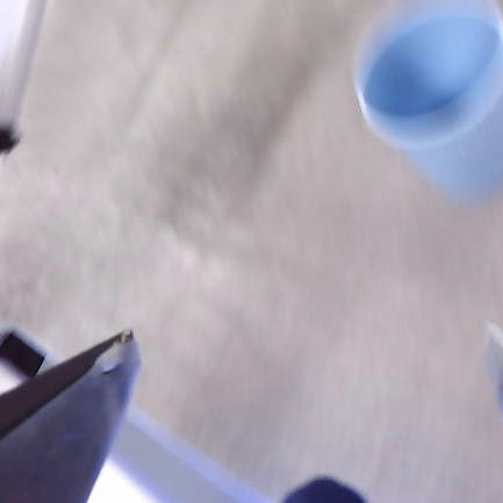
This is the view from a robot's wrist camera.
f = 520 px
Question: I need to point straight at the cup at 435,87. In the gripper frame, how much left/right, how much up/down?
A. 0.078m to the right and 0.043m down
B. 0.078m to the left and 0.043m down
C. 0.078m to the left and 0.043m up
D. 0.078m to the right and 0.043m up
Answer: D.

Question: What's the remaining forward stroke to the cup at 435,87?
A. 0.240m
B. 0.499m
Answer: A.

